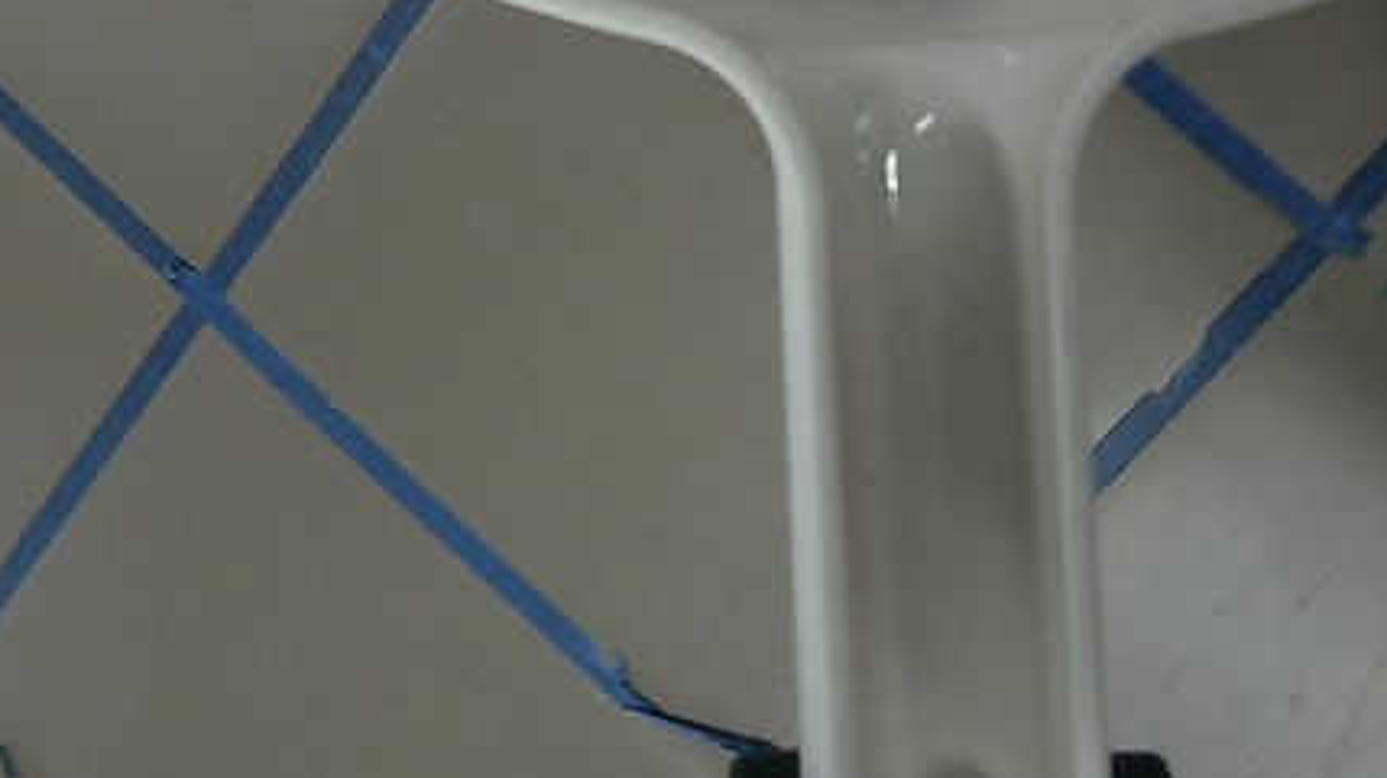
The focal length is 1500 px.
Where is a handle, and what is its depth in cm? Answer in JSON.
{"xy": [957, 766], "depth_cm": 14.4}
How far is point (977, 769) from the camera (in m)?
0.144
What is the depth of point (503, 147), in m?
0.442
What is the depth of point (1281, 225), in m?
0.399
